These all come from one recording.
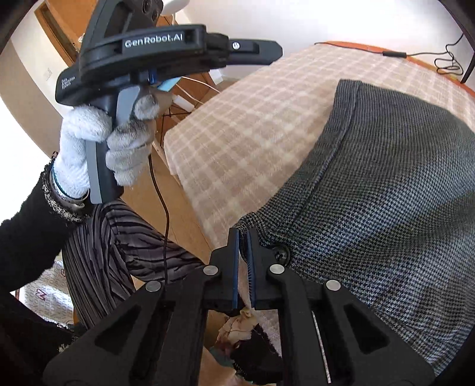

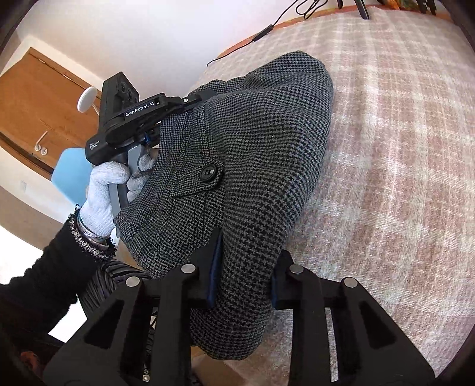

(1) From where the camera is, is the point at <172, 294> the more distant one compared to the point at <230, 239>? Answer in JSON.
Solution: {"estimate": false}
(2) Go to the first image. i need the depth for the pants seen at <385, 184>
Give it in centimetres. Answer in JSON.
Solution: {"estimate_cm": 10.6}
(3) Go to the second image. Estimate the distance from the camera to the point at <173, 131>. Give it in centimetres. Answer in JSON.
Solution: {"estimate_cm": 20.6}
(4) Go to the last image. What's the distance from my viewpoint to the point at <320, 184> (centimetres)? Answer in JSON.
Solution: {"estimate_cm": 14.7}
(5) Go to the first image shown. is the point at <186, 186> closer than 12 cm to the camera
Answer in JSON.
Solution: {"estimate": false}
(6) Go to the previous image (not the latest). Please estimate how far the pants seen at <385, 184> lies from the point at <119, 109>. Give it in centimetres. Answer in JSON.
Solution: {"estimate_cm": 21.8}
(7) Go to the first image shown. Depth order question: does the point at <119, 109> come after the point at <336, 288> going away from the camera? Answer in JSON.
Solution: {"estimate": true}
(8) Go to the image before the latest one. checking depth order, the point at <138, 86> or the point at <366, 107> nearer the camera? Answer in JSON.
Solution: {"estimate": "point at <138, 86>"}
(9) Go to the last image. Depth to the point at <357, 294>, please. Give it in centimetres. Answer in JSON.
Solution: {"estimate_cm": 5.8}
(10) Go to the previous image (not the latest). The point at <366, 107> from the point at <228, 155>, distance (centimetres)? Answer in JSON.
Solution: {"estimate_cm": 18.6}
